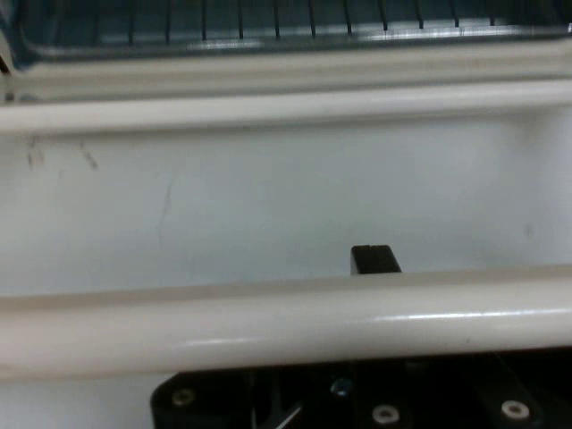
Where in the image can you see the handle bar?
(286, 318)

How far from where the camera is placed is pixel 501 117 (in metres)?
0.35

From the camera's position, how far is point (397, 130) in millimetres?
349

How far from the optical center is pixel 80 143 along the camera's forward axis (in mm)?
346

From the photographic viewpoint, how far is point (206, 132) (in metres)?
0.35

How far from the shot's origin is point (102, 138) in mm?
347

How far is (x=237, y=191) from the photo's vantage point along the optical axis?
1.079ft

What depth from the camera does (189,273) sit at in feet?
1.02

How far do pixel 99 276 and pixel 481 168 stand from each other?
0.24 m

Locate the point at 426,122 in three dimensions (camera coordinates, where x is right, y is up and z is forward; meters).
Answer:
(0.091, 0.059, 0.351)

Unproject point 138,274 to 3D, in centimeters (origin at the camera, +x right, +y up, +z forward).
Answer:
(-8.4, -3.5, 31.0)

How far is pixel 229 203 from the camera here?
1.073 feet

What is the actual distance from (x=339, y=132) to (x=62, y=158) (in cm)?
17.6
